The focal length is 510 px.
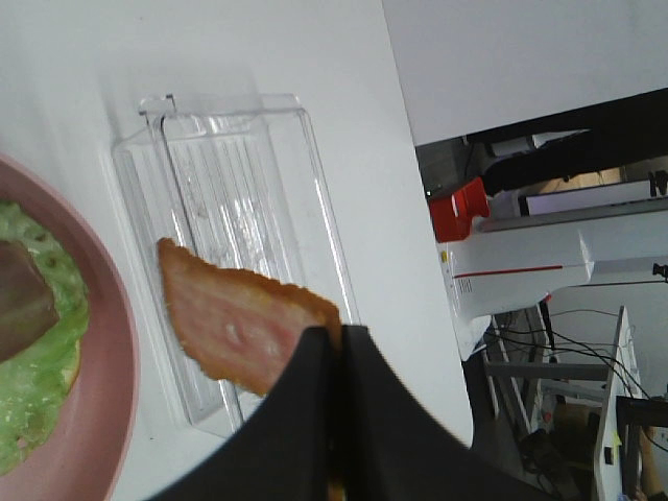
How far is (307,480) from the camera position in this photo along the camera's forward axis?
0.063m

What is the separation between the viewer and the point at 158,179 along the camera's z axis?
1.034 ft

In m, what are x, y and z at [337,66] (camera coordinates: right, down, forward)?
(0.005, -0.158, 0.505)

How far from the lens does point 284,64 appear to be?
435mm

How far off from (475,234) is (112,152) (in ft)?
5.391

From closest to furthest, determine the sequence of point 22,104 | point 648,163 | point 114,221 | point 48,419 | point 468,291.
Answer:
point 48,419
point 22,104
point 114,221
point 468,291
point 648,163

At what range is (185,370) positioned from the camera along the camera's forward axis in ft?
1.018

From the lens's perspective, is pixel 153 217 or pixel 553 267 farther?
pixel 553 267

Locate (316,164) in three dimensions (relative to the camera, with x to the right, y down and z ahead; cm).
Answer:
(-1.1, -4.5, 37.1)

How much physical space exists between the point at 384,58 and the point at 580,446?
237.4 centimetres

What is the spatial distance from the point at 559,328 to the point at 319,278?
9.712 feet

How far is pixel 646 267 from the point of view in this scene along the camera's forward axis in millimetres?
2618

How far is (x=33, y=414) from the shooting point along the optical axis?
21.1 cm

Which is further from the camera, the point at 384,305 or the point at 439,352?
the point at 439,352

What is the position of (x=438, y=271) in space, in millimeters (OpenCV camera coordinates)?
(133, 56, 643)

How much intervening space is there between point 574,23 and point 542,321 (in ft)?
9.190

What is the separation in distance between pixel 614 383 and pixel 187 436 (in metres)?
2.002

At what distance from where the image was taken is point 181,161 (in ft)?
1.082

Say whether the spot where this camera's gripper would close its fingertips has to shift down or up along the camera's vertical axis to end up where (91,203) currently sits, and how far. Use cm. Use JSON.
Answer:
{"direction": "up", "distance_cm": 4.5}

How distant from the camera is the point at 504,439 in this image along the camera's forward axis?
8.382 feet

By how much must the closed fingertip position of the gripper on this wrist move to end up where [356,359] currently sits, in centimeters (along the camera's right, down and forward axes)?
(0.5, -0.7, -2.3)

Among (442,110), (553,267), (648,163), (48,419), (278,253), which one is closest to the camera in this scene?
(48,419)

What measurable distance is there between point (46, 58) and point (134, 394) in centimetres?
17.6

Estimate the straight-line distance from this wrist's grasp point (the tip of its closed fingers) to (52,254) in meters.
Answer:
0.164

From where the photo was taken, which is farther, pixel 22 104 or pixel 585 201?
pixel 585 201

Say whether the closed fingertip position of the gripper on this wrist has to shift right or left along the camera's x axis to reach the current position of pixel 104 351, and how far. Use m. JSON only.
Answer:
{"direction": "left", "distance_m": 0.108}

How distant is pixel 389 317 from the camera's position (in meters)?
0.524
